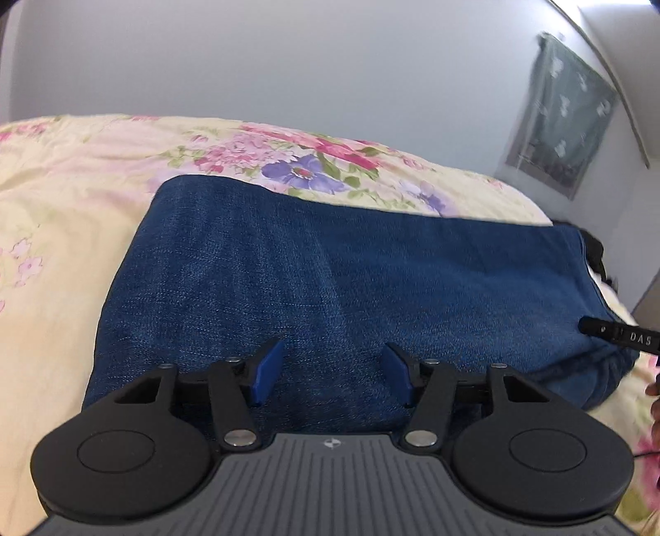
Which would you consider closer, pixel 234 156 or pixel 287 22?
pixel 234 156

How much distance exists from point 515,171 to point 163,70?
2.305 m

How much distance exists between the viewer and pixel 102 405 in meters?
0.060

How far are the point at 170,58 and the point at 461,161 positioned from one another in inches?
72.78

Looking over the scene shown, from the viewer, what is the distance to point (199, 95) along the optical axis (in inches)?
55.15

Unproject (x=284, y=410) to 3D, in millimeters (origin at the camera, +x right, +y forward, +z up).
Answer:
(-21, 128, -62)

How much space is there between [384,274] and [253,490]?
19.3 cm

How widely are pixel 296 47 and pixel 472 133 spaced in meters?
1.134

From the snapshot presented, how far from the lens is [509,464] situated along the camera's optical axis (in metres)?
0.046

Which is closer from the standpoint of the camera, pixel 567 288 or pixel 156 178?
pixel 567 288

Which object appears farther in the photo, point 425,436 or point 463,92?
point 463,92

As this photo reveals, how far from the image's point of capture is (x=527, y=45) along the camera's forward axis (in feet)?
3.930

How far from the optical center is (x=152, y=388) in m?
0.081

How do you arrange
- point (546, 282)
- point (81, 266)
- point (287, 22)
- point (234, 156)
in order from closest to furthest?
point (81, 266) → point (546, 282) → point (234, 156) → point (287, 22)

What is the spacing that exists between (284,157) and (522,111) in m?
1.875

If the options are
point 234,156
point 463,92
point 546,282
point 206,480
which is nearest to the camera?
point 206,480

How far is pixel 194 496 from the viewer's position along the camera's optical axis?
4.1cm

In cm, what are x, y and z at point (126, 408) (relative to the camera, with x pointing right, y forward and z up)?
(-5.3, 6.2, -3.5)

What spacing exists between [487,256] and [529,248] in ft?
0.235

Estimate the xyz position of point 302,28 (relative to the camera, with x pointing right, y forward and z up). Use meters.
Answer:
(-0.144, 1.219, 1.276)

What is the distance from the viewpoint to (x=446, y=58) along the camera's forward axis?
4.326 feet

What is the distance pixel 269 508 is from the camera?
4.1 centimetres

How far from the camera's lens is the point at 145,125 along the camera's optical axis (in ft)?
1.537
